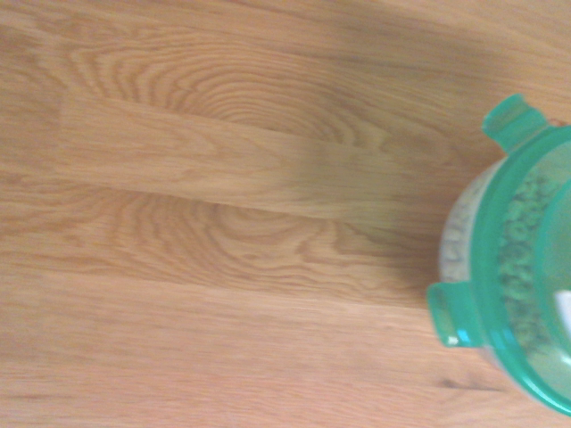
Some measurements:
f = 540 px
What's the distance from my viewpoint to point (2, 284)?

10.8 inches

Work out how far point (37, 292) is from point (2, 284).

0.7 inches

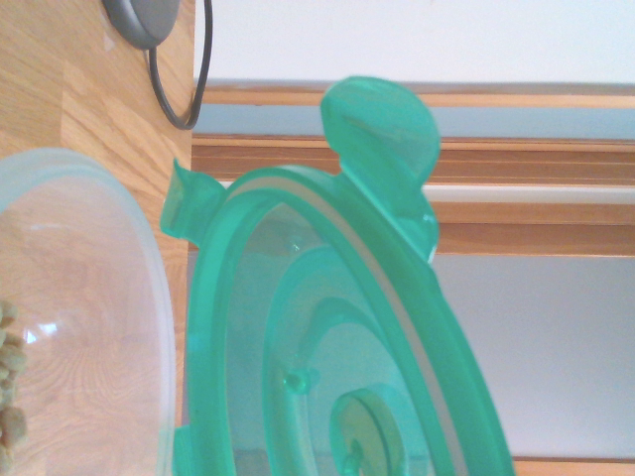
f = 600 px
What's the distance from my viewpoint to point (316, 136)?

71.7 inches

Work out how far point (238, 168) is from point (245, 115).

9.9 inches

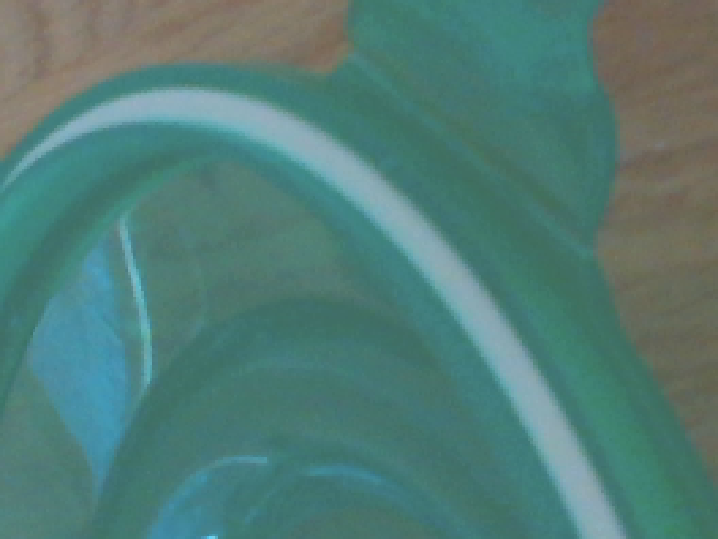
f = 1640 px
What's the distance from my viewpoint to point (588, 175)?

6.7 inches

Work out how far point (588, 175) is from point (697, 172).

0.5 inches

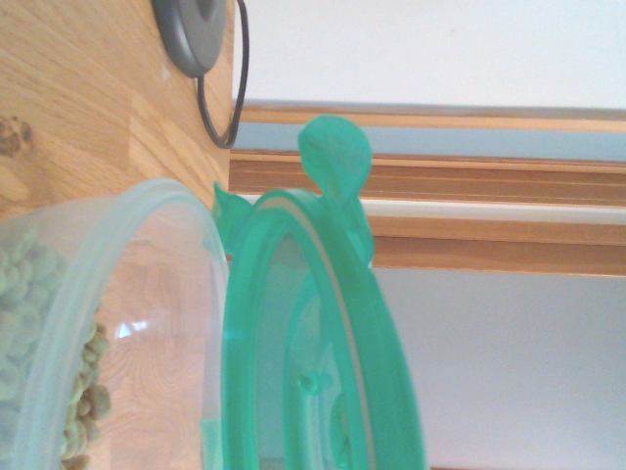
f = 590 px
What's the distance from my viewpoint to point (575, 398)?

90.2 inches

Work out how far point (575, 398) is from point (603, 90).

67.8 inches

